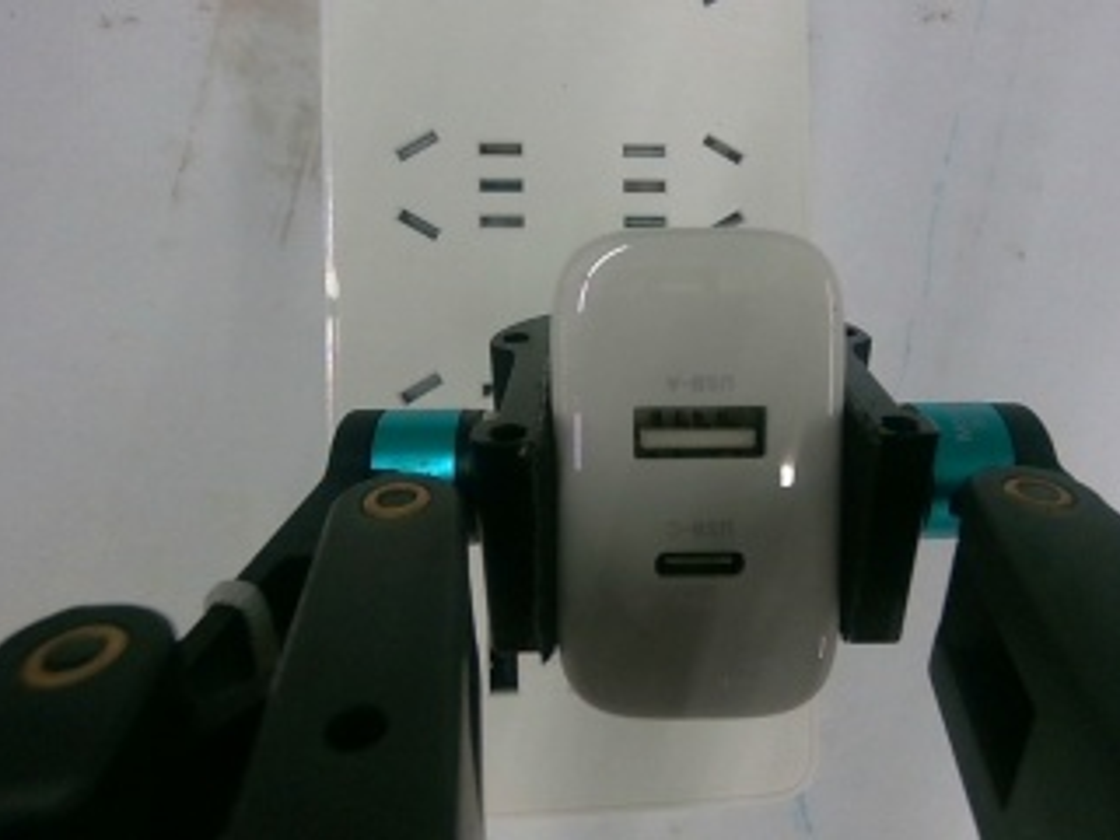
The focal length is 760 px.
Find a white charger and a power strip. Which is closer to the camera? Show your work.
White charger: pixel (698, 323), depth ≈ 8.8 cm
Power strip: pixel (544, 124), depth ≈ 13.3 cm
Compare the depths: 8.8 < 13.3
Closer: white charger
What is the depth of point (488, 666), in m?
0.133
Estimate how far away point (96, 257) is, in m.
0.154
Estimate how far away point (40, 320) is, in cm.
15.4
